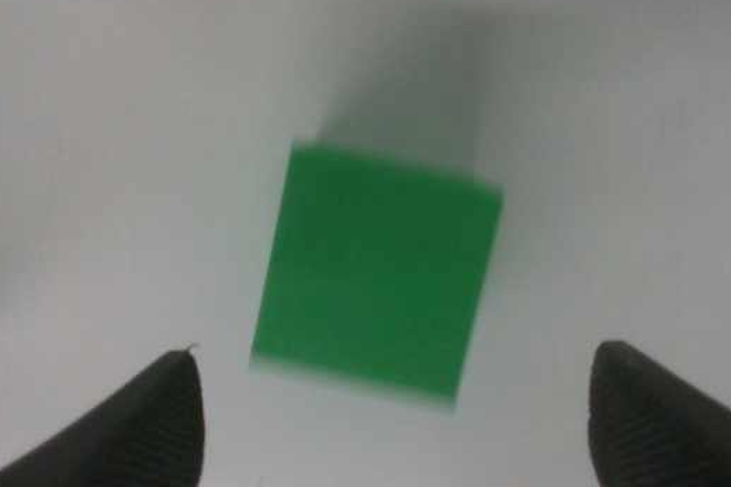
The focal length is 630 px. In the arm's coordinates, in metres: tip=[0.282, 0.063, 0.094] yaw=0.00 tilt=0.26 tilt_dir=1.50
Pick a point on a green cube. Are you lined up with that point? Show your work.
Green cube: at (387, 227)
Where the gripper would land: (392, 342)
Offset right in the picture ≈ 0.000 m
Offset up in the picture ≈ 0.027 m
Picture right, in the arm's axes = (cos(yaw), sin(yaw)) = (cos(0.00), sin(0.00)) = (1.000, 0.000)
Picture up, in the arm's axes = (-sin(yaw), cos(yaw)) = (0.000, 1.000)
Move = offset right × picture right + offset up × picture up = 0.000 × (1.000, 0.000) + 0.027 × (0.000, 1.000) = (0.000, 0.027) m
Target = tip + move = (0.282, 0.063) + (0.000, 0.027) = (0.282, 0.090) m
Length of the move = √(0.000² + 0.027²) = 0.027 m
Lined up (within 0.02 m)? 0.027 ≥ 0.02, so no
